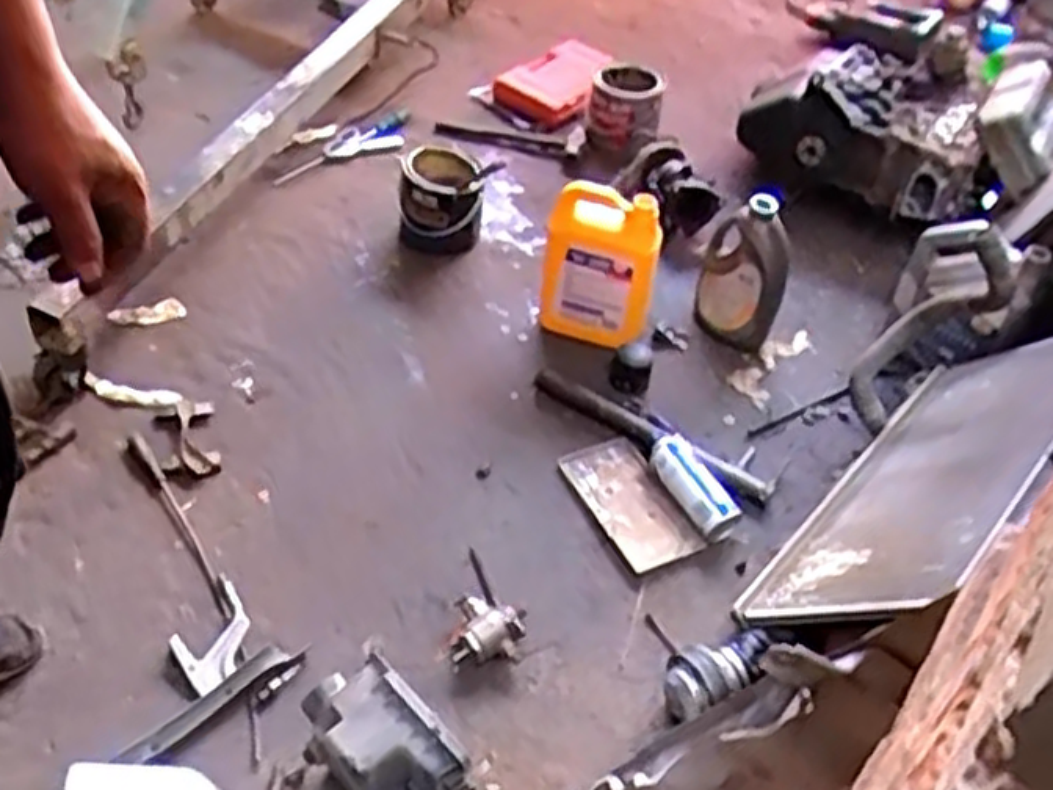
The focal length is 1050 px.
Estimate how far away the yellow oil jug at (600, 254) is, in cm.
181.2
